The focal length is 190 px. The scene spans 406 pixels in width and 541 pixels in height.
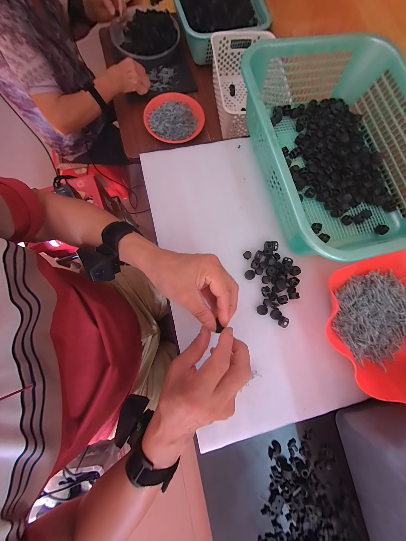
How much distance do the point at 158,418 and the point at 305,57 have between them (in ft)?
2.065

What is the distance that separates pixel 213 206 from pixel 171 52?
72.0cm

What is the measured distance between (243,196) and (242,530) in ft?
1.733

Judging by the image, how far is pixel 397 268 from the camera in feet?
1.062

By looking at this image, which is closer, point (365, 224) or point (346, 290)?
point (346, 290)

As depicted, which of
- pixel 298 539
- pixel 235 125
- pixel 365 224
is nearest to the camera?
pixel 298 539

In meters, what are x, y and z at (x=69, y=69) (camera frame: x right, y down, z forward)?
(-0.421, -0.631, 0.600)

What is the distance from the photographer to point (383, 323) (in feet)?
1.038

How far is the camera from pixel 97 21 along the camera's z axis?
673 mm

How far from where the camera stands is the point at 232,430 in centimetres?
28.9

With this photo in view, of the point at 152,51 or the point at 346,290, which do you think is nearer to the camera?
the point at 346,290

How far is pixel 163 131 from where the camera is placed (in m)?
0.610

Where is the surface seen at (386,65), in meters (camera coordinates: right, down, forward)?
(0.333, -0.372, 0.346)

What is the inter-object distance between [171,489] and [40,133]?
204.6 centimetres

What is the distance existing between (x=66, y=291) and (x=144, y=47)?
85.3cm

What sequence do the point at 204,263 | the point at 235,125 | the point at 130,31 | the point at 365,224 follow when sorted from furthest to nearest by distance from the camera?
the point at 130,31 → the point at 235,125 → the point at 365,224 → the point at 204,263

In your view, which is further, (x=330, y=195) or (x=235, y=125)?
(x=235, y=125)

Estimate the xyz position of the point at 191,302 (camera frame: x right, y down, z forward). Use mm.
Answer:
(-15, 39, 234)

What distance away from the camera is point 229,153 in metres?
0.381

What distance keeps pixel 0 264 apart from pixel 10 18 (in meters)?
0.644

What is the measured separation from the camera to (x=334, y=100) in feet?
1.360

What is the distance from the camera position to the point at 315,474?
11.49 inches

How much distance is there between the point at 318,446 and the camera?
29.6cm
